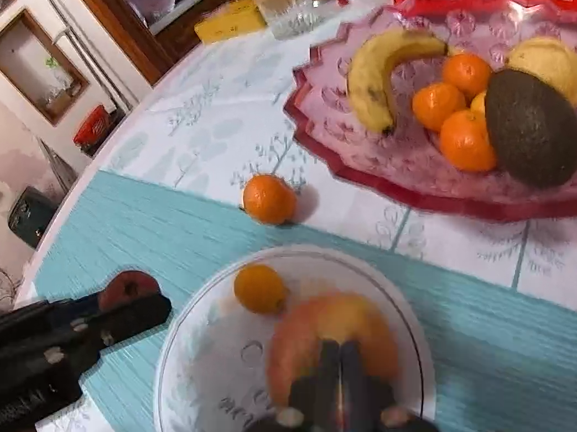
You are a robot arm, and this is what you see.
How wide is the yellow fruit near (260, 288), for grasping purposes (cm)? Roughly 3.6 cm.
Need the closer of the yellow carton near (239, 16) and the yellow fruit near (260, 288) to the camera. I'd say the yellow fruit.
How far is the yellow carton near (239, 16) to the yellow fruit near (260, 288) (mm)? Best guess: 560 mm.
